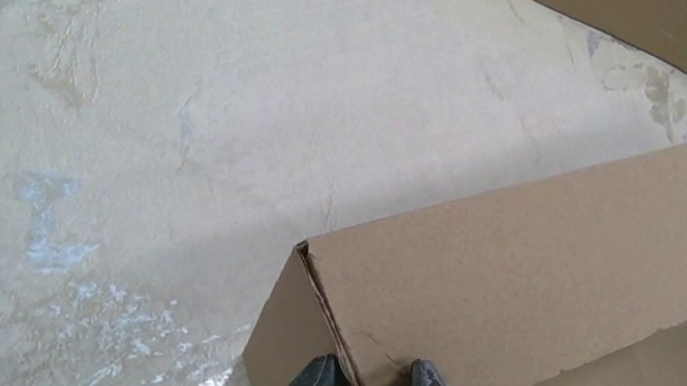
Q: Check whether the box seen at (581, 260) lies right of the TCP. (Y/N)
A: Y.
